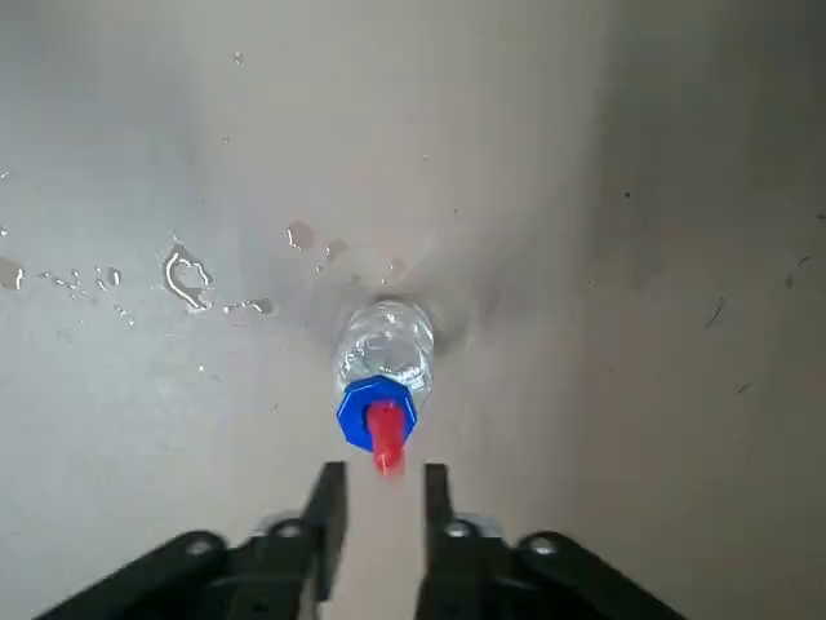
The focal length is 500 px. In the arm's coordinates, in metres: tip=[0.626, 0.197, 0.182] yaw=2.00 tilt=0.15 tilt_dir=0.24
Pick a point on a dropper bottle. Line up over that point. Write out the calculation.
Dropper bottle: pixel (386, 348)
Where the gripper would land: (400, 389)
Gap right in the image ≈ -0.010 m
Gap up in the image ≈ 0.005 m
Image right, in the arm's axes = (cos(yaw), sin(yaw)) = (cos(2.00), sin(2.00)) = (-0.416, 0.909)
Image up, in the arm's axes = (-sin(yaw), cos(yaw)) = (-0.909, -0.416)
Move = gap right * image right + gap up * image up = -0.010 * (-0.416, 0.909) + 0.005 * (-0.909, -0.416) = (0.000, -0.011) m
Target = tip + move = (0.626, 0.197) + (0.000, -0.011) = (0.626, 0.186) m
Distance to move = sqrt(0.000^2 + (-0.011)^2) = 0.011 m
Lined up before moving (within 0.02 m)? 0.011 < 0.02, so yes
